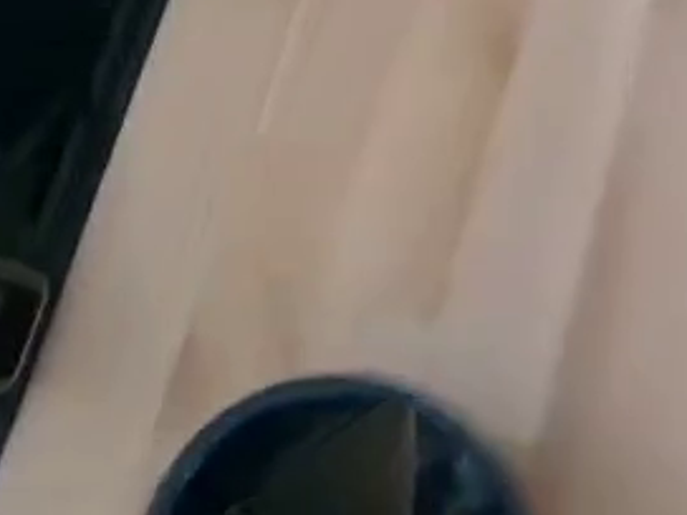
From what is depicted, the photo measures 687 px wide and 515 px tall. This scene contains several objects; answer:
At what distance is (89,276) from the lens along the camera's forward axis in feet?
1.104

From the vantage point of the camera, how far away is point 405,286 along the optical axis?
0.299m

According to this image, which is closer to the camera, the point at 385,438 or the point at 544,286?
the point at 385,438

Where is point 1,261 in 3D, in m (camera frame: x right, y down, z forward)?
(-0.115, 0.002, 0.308)

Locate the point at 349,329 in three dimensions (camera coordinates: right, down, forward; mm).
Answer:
(3, 26, 302)

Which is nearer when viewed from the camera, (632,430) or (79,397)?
(632,430)

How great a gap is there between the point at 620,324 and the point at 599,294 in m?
0.013

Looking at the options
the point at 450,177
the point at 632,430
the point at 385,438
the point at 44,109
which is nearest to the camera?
the point at 385,438

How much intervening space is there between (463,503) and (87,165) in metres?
0.198

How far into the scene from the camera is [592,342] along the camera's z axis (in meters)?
0.273

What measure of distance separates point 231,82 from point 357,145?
0.197 feet

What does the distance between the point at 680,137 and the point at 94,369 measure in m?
0.232

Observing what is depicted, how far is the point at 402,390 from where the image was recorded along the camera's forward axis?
0.944 feet

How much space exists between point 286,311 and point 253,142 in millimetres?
69

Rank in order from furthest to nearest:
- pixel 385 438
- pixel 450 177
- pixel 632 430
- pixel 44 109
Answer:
pixel 44 109 > pixel 450 177 > pixel 632 430 > pixel 385 438

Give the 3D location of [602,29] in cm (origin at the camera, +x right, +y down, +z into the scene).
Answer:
(9.7, -8.6, 29.9)

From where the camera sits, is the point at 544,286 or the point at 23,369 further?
the point at 23,369

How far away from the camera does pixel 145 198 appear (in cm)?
33.9

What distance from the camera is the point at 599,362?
27.0 cm

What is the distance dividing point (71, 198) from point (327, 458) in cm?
28.0

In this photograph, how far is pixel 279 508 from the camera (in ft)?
0.243

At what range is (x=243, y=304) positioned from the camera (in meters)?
0.316

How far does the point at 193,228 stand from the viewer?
1.081 feet
